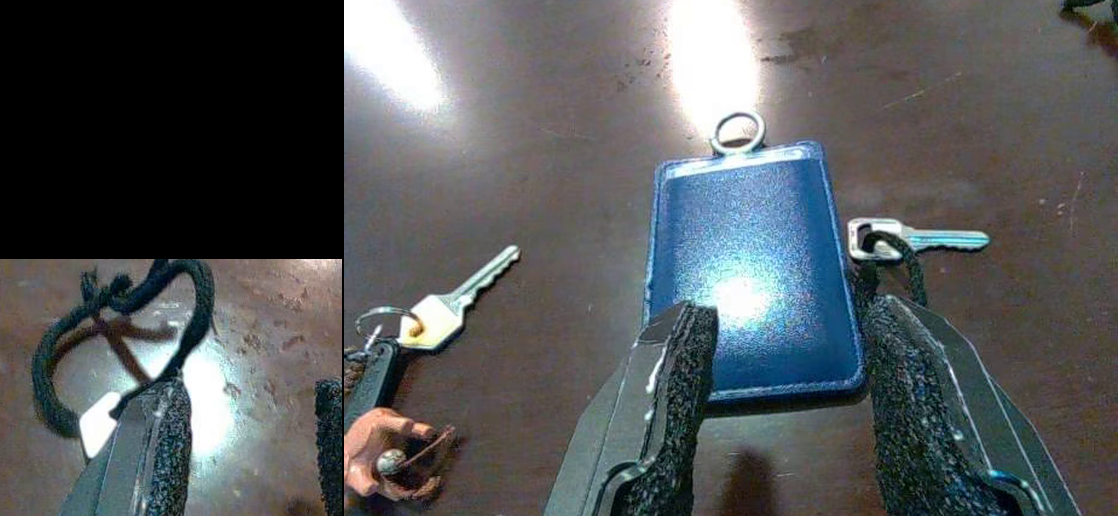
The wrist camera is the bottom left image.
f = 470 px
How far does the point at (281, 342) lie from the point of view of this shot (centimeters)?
roughly 15.1 cm
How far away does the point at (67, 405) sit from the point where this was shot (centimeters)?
roughly 13.6 cm
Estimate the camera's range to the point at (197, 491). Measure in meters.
roughly 0.125 m
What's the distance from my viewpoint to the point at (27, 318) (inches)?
roughly 5.9 in
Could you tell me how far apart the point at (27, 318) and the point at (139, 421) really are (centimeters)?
roughly 7.9 cm
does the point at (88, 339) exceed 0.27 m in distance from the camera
nope
